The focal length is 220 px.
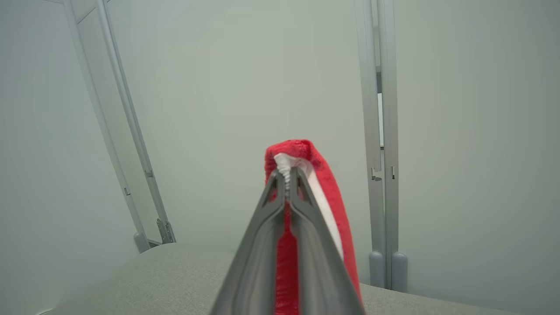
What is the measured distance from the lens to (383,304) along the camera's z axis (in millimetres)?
311

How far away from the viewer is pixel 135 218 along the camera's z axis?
82.7 centimetres

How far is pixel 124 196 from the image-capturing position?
2.617 ft
